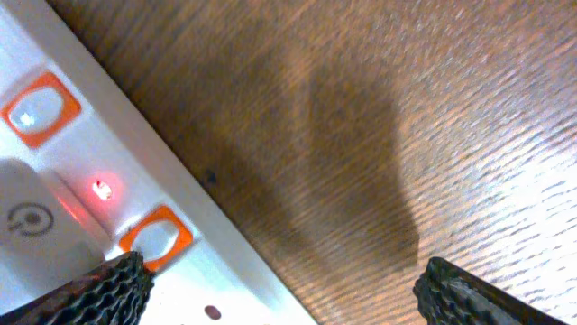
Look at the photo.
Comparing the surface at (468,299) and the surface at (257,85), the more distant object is the surface at (257,85).
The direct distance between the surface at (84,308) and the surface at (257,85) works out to 3 inches.
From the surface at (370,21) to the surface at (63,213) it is 4 inches.
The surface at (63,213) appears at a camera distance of 3 inches.
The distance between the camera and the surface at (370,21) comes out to 3 inches.
